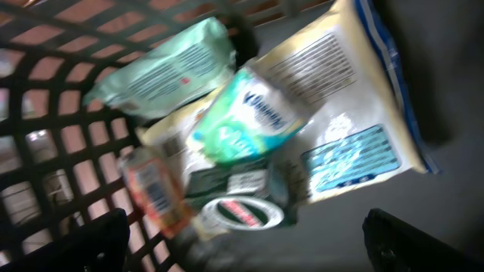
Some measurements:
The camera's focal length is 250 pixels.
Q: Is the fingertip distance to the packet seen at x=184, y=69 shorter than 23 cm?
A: Yes
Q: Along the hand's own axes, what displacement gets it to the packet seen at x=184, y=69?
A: Left 4.2 cm, up 3.8 cm, forward 10.8 cm
